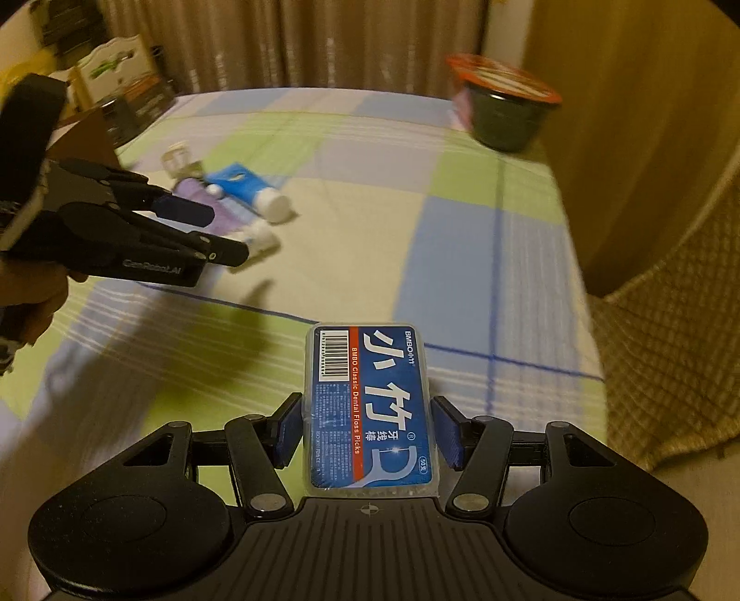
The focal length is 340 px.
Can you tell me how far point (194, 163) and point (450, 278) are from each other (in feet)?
1.173

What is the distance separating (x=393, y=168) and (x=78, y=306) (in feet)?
1.210

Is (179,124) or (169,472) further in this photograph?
(179,124)

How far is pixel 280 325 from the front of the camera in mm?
249

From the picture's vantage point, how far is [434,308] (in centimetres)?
25.7

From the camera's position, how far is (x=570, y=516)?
0.048 metres

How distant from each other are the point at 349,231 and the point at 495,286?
135mm

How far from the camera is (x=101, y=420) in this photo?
0.199 metres

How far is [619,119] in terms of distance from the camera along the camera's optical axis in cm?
42.4

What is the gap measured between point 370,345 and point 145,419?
0.612 feet

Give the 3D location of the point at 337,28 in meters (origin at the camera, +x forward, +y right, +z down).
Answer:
(1.033, -0.121, -1.184)

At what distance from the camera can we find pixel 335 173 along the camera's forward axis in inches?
13.98

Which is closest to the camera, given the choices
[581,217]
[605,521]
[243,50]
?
[605,521]

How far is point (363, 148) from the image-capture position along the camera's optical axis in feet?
1.259

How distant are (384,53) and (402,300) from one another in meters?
1.367

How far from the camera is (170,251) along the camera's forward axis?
0.161 metres

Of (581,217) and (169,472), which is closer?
(169,472)

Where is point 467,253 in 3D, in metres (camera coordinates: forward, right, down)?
(0.289, 0.087, -0.057)

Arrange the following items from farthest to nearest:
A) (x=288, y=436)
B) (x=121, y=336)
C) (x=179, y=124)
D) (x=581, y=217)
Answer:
(x=581, y=217), (x=179, y=124), (x=121, y=336), (x=288, y=436)

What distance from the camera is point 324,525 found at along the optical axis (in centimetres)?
5.2

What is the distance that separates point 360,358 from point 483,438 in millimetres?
58

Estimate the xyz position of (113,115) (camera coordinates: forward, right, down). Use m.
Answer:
(0.405, -0.447, -0.359)

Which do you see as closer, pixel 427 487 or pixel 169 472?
pixel 169 472
